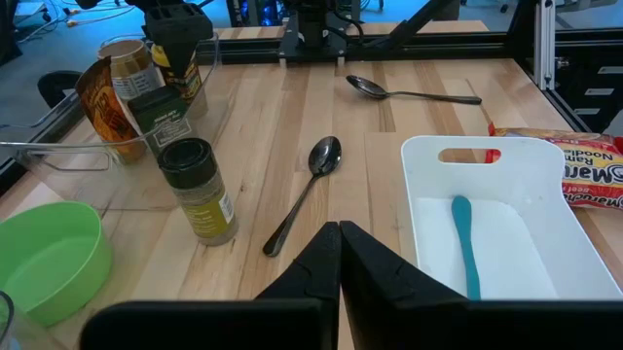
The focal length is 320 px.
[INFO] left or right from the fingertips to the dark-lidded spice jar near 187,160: left
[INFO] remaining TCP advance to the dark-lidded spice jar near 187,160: 15 centimeters
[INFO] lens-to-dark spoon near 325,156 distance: 38 centimeters
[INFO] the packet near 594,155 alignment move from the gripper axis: 27 centimeters to the right and 3 centimeters down
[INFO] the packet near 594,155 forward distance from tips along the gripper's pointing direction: 20 centimeters
